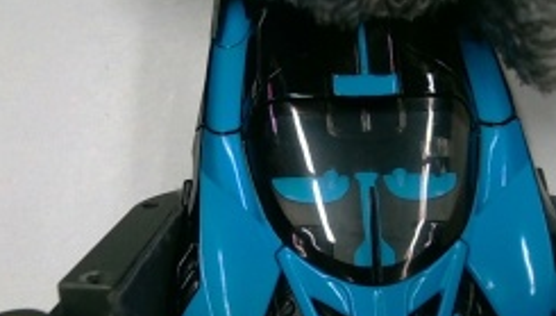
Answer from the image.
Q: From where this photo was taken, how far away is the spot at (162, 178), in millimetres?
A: It's 120 millimetres away.
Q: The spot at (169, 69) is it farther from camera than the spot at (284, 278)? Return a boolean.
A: true
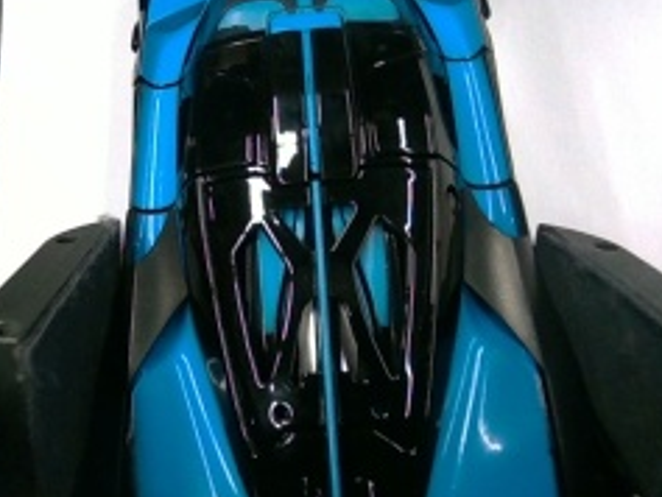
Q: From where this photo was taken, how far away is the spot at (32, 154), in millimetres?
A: It's 131 millimetres away.
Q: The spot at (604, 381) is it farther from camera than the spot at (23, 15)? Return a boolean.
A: false
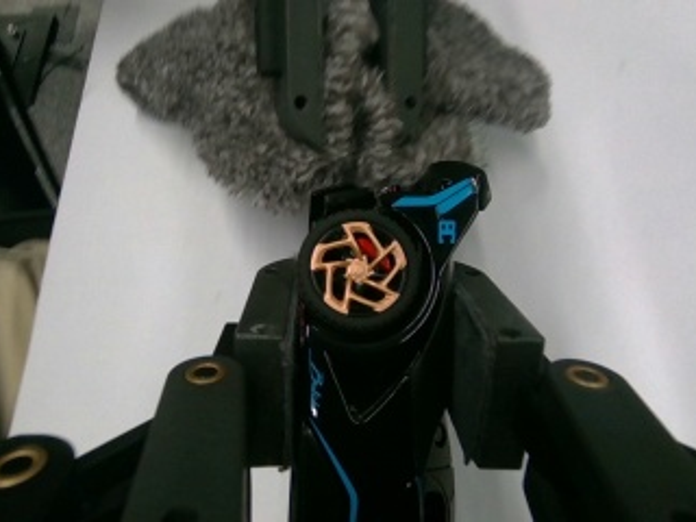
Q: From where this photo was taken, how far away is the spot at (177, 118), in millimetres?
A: It's 204 millimetres away.
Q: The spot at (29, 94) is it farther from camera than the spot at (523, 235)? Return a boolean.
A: true
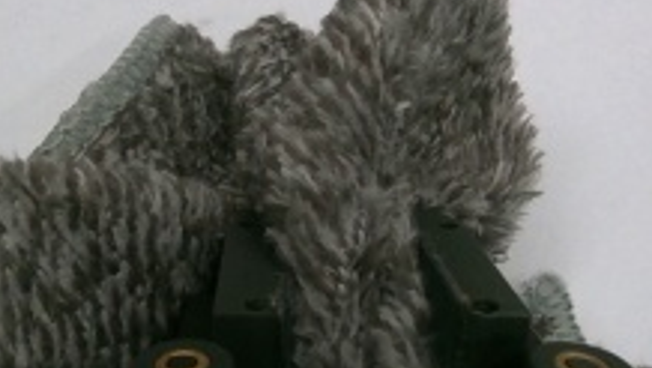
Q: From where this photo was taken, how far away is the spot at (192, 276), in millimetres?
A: It's 90 millimetres away.
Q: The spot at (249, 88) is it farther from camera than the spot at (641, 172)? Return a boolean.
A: false
